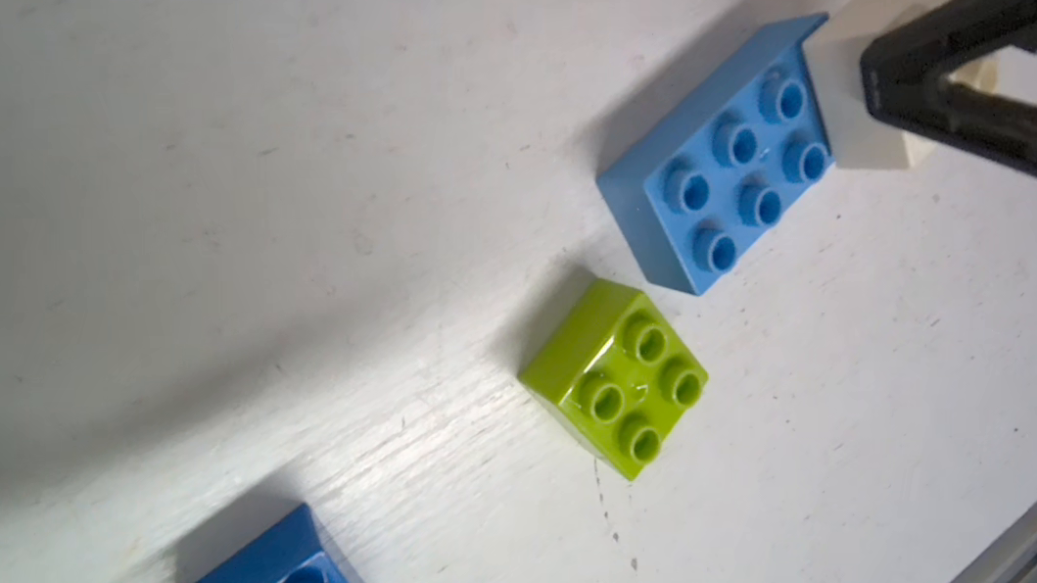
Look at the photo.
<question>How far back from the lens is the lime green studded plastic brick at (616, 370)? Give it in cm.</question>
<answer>14.8 cm</answer>
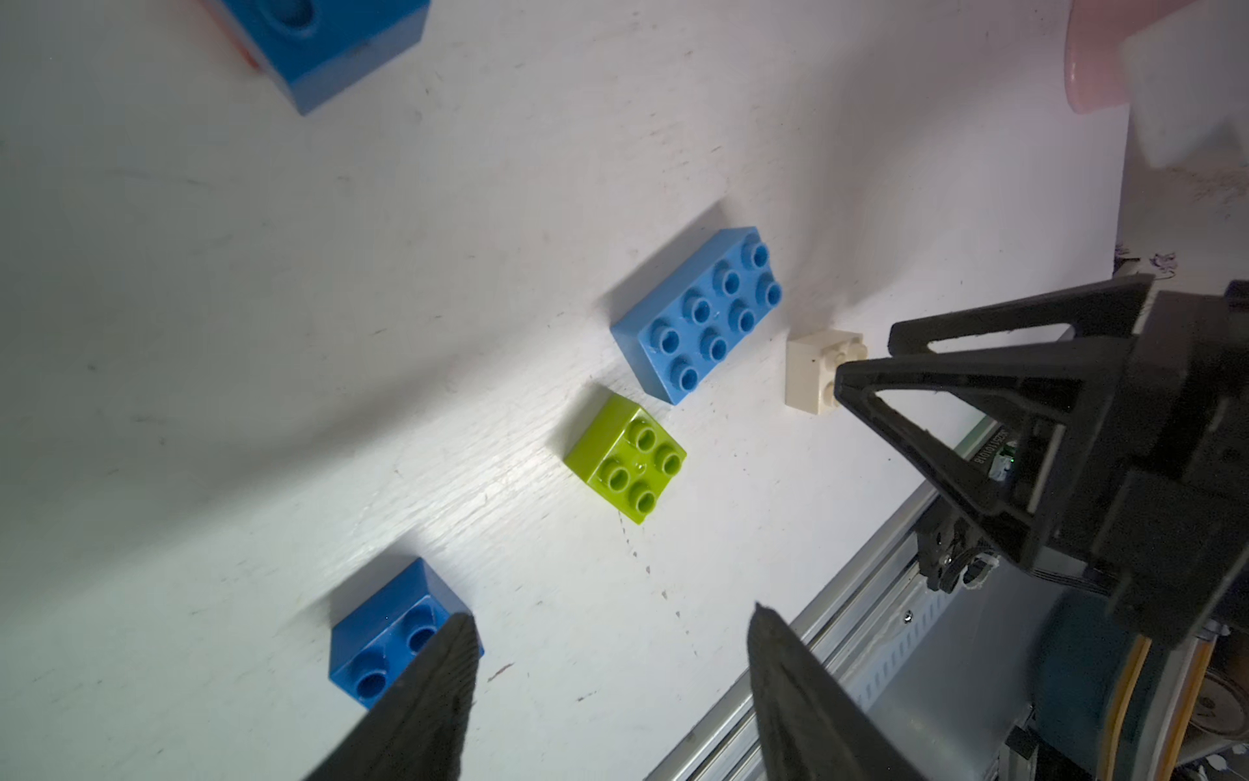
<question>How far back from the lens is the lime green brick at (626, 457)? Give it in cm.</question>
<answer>15.2 cm</answer>
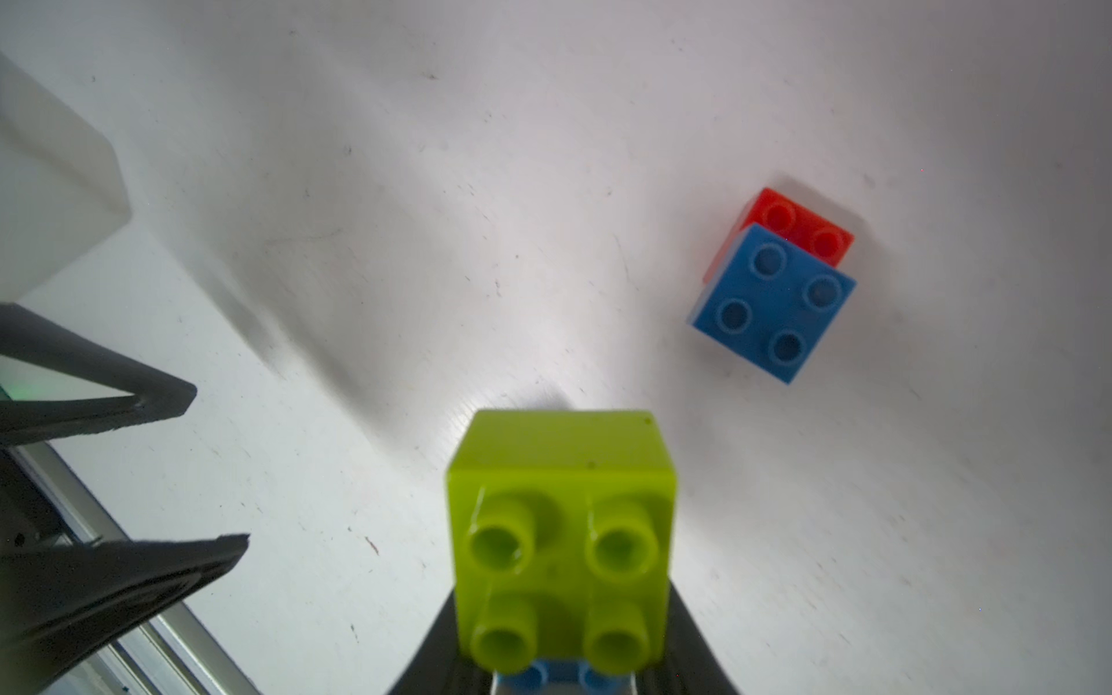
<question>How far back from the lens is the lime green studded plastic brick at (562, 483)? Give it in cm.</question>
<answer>6.1 cm</answer>
